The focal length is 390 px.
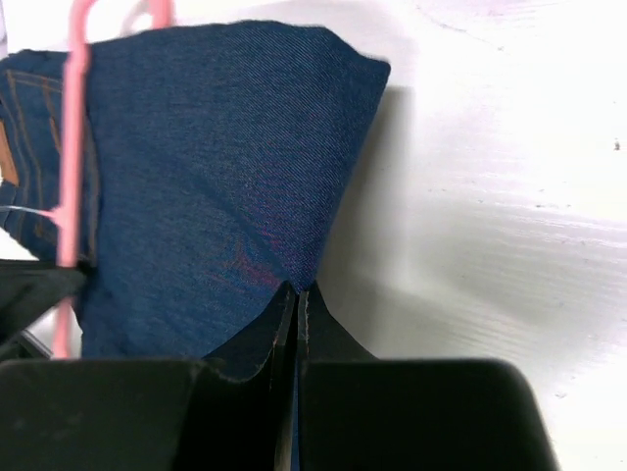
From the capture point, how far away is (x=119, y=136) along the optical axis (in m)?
0.257

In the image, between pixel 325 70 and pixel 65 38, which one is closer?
pixel 325 70

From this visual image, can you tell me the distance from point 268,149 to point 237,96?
0.033m

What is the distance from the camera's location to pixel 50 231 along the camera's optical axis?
0.352 metres

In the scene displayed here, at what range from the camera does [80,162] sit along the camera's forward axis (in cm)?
29.4

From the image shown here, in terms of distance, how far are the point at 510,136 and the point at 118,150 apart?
0.238m

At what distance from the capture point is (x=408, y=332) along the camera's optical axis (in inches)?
7.49

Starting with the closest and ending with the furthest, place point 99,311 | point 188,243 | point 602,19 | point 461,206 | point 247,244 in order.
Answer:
point 602,19
point 461,206
point 247,244
point 188,243
point 99,311

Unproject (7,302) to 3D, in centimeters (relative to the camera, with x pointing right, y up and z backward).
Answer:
(-23.0, -4.8, -28.5)

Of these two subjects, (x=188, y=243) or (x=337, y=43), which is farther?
(x=188, y=243)

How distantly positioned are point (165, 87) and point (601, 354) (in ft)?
0.802

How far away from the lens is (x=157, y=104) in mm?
224

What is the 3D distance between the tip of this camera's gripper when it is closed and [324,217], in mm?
30

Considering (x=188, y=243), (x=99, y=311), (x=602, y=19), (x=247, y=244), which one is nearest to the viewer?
(x=602, y=19)

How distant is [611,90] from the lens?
0.428 ft

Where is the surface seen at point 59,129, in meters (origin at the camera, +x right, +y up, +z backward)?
(-0.210, 0.090, -0.314)

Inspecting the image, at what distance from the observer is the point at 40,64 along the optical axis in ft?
1.041

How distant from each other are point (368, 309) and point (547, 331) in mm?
81

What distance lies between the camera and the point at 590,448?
0.152 meters

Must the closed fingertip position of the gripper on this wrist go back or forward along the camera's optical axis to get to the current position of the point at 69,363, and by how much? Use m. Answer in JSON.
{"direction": "back", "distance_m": 0.115}

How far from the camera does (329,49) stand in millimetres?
151

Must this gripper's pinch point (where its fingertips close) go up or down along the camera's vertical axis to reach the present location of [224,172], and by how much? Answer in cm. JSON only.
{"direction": "up", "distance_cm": 5.1}

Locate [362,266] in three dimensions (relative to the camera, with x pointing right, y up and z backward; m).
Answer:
(0.024, -0.014, -0.199)

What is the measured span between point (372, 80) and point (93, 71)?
22.3 centimetres

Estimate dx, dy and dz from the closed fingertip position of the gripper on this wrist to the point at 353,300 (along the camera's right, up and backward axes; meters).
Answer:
(0.025, -0.014, -0.056)

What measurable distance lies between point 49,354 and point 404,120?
1.690 ft

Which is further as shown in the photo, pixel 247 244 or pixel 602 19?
pixel 247 244
